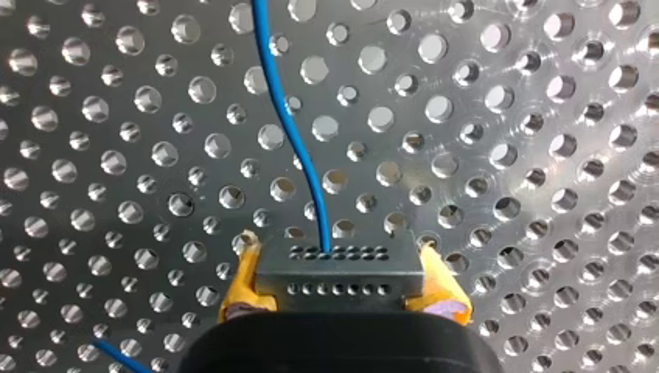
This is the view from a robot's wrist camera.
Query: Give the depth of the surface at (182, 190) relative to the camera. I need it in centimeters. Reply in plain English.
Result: It's about 17.7 centimetres away.
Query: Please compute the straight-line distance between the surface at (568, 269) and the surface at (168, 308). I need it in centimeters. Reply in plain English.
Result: Best guess: 16.0 centimetres.
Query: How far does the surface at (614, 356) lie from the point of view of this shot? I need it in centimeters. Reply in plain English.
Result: Somewhere near 19.0 centimetres.
